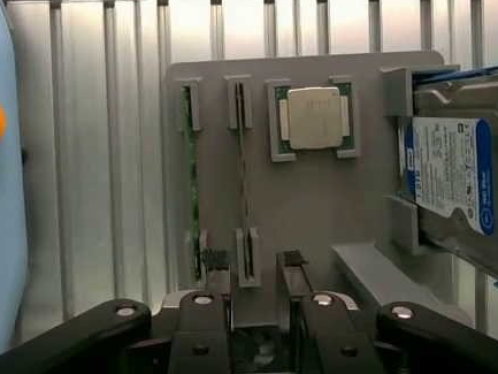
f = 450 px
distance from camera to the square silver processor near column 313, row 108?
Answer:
The square silver processor near column 313, row 108 lies at roughly 321 mm from the camera.
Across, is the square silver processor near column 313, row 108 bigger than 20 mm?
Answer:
yes
